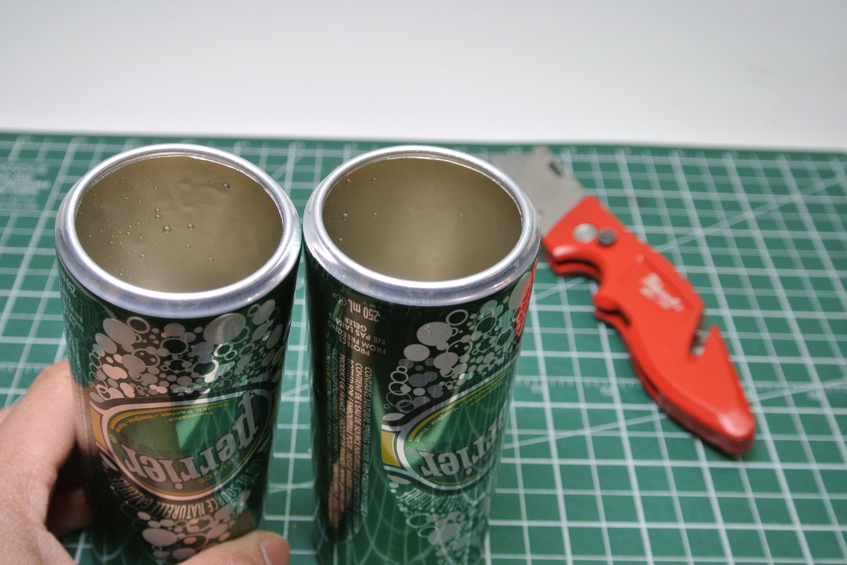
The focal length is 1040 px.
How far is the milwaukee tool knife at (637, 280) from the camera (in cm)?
41.1
